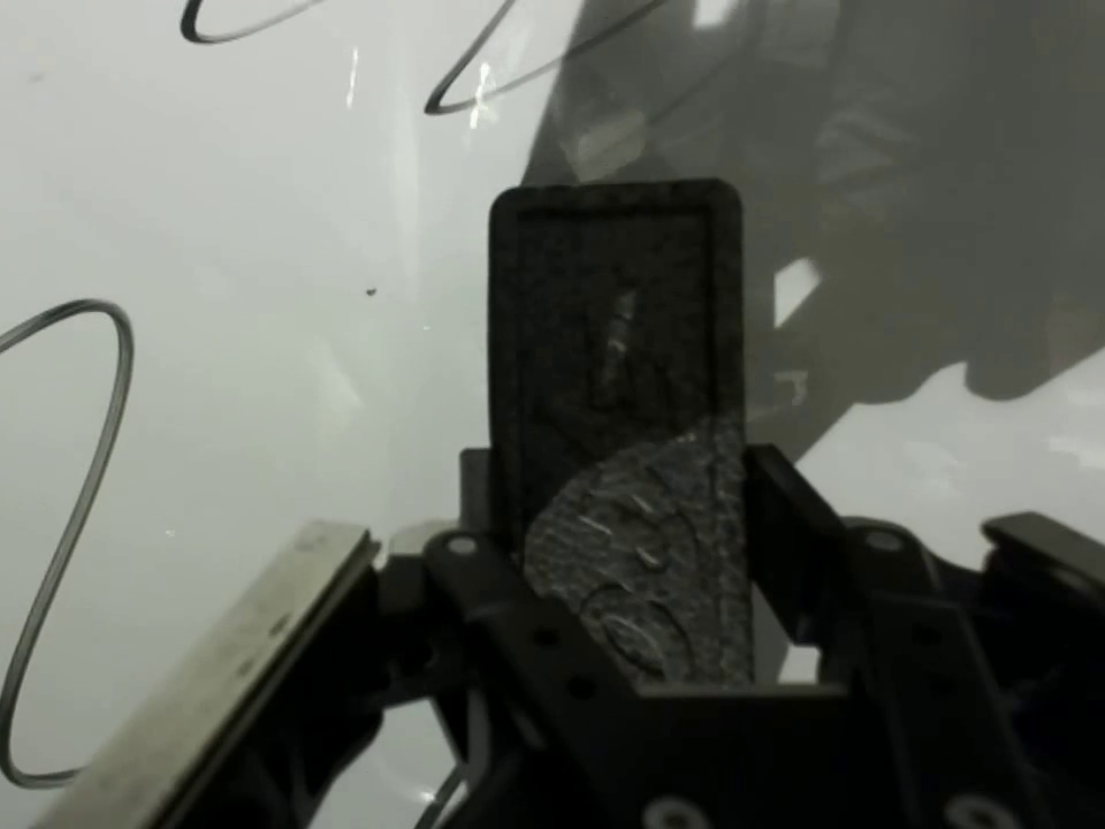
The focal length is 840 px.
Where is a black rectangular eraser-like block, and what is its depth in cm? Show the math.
Location: (614, 255)
Edge pixels: (491, 438), (742, 432)
Size in the image = √((742 − 491)² + (438 − 432)²) = 251 px
Actual size ≈ 4.6 cm
Distance = focal length × actual size ÷ size in the image = 840 × 4.6 ÷ 251 = 15.4 cm
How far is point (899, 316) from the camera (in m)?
0.20
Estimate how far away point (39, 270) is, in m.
0.23
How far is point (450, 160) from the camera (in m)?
0.21
